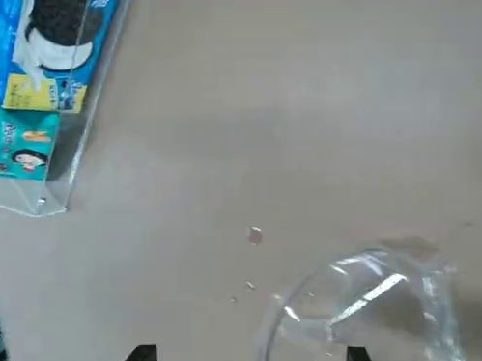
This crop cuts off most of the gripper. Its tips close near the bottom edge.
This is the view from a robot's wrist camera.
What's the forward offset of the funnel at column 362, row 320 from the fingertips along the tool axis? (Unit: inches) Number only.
3.1
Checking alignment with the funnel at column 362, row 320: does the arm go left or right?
right
